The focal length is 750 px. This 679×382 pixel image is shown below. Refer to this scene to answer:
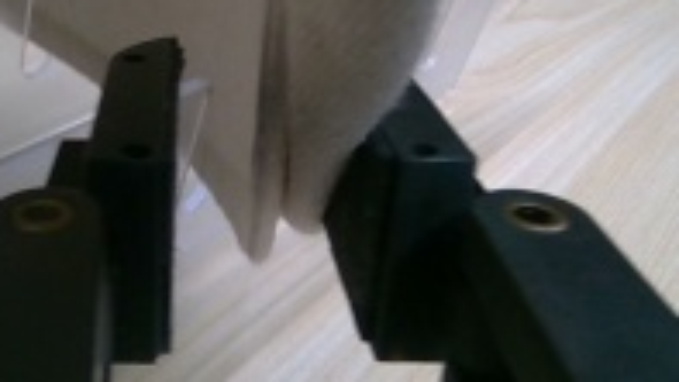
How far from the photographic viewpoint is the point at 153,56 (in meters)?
0.11

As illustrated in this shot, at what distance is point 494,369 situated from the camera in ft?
0.26

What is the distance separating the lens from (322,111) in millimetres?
88

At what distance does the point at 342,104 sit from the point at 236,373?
12.0 cm

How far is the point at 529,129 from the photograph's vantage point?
32.0cm

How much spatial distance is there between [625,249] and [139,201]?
0.23 metres

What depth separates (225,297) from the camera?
205mm

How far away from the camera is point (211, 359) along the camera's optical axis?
19.0cm

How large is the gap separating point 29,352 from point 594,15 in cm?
42.3

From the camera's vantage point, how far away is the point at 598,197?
29.9cm

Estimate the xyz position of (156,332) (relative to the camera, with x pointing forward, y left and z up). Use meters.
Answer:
(0.087, 0.021, -0.016)

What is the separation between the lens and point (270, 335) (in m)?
0.20

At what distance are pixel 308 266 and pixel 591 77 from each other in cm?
20.8

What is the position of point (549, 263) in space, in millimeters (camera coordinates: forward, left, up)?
(75, -19, -6)

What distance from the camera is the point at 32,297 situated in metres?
0.06

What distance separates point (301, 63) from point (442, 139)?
19 mm

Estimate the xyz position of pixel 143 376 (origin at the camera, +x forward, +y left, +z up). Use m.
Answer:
(0.179, 0.047, -0.045)
